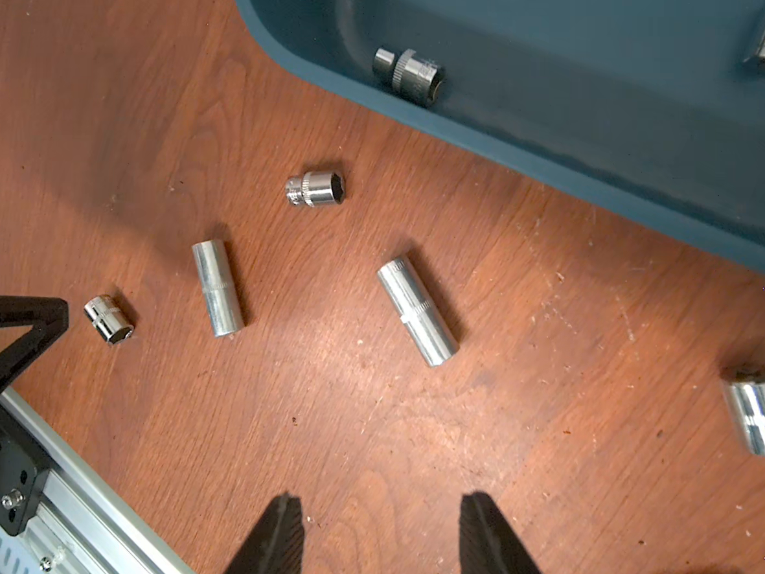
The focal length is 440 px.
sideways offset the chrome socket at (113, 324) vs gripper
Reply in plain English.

About 16.9 centimeters left.

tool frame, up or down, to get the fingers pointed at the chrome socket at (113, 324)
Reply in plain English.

Shift down.

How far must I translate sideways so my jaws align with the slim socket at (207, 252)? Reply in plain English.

Just about 9.7 centimeters left.

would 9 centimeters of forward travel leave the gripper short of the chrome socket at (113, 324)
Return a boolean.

true

